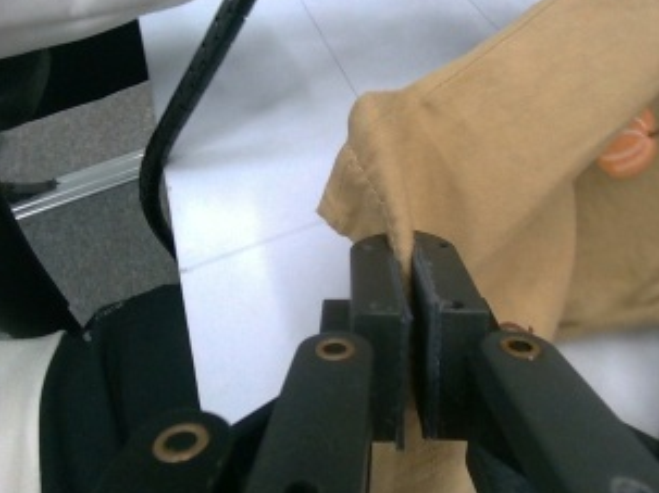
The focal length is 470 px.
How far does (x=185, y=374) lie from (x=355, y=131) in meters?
0.199

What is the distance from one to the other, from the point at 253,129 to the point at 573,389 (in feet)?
0.714

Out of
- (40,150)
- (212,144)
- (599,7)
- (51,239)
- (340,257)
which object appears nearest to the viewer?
(599,7)

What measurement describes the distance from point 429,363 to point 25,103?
0.876 feet

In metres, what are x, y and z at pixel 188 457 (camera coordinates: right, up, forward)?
(-0.016, -0.025, 0.056)

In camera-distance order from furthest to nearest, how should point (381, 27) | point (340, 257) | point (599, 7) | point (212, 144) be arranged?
point (381, 27) > point (212, 144) > point (340, 257) > point (599, 7)

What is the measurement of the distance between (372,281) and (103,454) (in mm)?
217

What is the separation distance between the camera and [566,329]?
0.164 m

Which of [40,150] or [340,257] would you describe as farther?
[40,150]

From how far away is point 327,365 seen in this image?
0.067 m

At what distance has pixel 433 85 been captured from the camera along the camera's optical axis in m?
0.121

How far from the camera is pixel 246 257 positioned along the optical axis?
20.6cm

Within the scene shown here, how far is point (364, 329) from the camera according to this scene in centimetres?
7.7

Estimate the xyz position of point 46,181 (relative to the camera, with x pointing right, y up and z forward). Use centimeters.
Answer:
(-68.8, 15.9, 118.4)

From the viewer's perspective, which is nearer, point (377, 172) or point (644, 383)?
point (377, 172)

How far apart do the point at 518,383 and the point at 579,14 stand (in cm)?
12.4

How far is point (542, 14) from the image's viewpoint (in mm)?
135

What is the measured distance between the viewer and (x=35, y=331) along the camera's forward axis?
403mm

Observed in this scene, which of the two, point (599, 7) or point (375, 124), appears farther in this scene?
point (599, 7)

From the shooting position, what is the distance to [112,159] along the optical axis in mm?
1197

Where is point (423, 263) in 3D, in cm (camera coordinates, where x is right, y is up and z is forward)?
(1.8, -0.3, 9.0)

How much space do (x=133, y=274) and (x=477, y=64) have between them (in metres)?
1.009

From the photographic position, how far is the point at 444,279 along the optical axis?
84 millimetres
